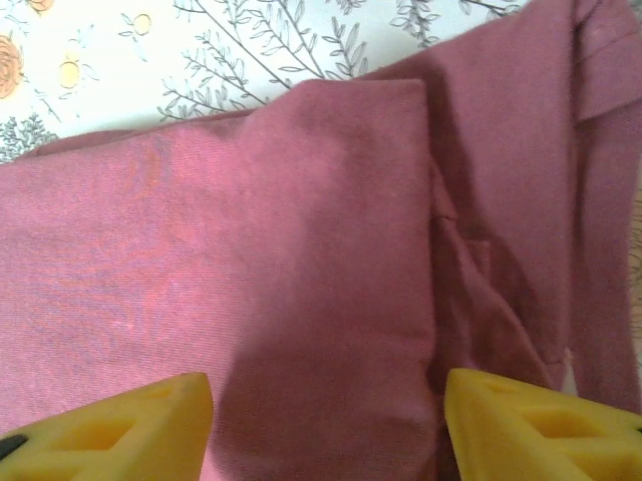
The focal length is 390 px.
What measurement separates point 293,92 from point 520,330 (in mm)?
79

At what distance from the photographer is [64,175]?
119 millimetres

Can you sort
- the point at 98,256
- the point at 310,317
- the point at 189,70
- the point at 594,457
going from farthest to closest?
the point at 189,70, the point at 98,256, the point at 310,317, the point at 594,457

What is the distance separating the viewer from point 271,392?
0.09 m

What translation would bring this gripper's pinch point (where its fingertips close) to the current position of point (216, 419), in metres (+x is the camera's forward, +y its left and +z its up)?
(0.000, 0.027, -0.008)

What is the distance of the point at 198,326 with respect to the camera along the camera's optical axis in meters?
0.10

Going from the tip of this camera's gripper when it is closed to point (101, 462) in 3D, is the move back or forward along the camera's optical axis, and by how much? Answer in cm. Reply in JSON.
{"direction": "back", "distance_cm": 3.6}

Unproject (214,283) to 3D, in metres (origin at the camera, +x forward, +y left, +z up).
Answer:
(0.100, 0.028, -0.011)

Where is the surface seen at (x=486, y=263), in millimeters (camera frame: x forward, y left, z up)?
(99, -41, -6)

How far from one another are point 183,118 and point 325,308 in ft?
0.32

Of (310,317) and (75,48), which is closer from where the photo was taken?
(310,317)

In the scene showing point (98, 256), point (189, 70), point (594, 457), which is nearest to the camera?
point (594, 457)

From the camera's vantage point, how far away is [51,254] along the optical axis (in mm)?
120

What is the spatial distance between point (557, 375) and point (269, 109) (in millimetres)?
99

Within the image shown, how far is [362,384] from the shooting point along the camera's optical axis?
88 millimetres

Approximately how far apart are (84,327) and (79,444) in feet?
0.18

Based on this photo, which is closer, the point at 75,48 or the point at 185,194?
the point at 185,194

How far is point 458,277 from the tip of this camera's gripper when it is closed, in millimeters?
42

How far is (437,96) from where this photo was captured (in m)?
0.10

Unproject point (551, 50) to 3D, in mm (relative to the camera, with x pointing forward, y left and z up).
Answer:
(95, -56, 46)

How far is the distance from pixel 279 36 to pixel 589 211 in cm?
10.8

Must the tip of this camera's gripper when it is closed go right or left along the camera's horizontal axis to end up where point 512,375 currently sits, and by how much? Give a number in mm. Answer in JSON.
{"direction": "right", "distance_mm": 45}

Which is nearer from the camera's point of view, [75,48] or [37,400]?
[37,400]

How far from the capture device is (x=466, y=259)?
97 millimetres

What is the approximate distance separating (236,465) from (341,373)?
33 mm

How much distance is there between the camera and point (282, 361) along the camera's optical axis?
0.09 meters

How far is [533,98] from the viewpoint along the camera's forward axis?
9.5 cm
